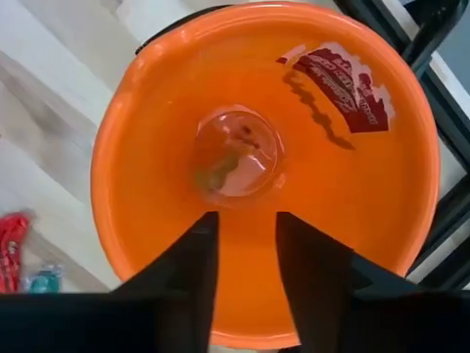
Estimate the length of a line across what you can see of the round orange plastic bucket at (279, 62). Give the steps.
Physical size ≈ 16.4 cm
Edges: (112, 264), (412, 73)
Size in pixels = √((412 − 112)² + (264 − 73)²) = 356 px
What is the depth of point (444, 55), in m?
0.282
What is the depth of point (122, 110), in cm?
13.4
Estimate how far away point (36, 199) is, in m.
0.268
